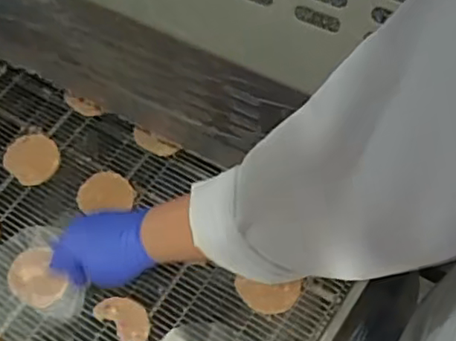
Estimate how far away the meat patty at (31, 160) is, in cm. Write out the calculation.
Edges: (2, 160), (60, 160)
True size ≈ 7.2 cm
Apparent size = 60 − 2 = 58 px
Focal length ≈ 590 px
Distance from the camera = focal length × true size / apparent size = 590 × 7.2 / 58 = 73.2 cm
